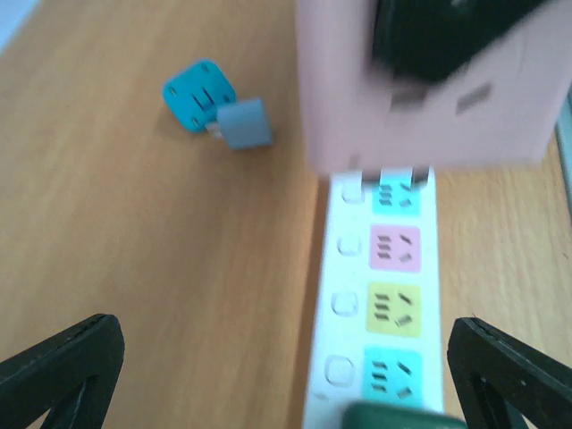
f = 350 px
- Moving sideways at a steady speed, the white power strip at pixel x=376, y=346 would exit the picture quickest by heading which way, left or right?
- right
- Would turning the camera to the right make the white power strip drift toward the edge of the frame?
- no
